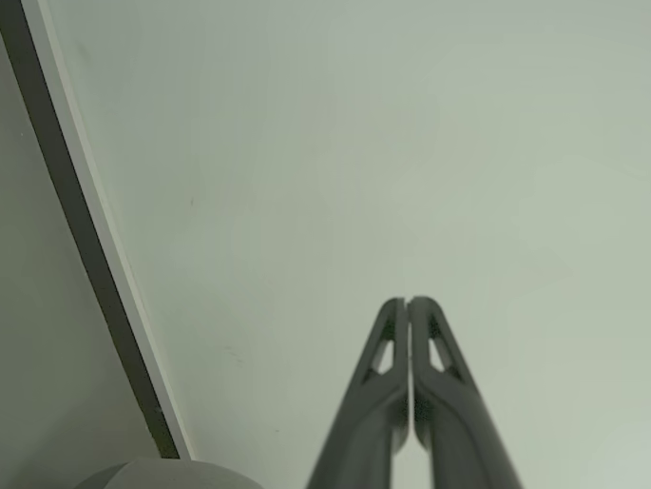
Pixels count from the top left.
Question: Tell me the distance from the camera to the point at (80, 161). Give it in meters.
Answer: Approx. 0.702 m.

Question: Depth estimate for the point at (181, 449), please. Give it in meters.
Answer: Approx. 0.969 m.

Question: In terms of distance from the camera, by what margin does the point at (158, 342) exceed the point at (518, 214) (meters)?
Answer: Approx. 0.224 m.

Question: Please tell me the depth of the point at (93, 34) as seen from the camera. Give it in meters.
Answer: Approx. 0.629 m.

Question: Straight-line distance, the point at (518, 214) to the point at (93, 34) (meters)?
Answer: Approx. 0.599 m.

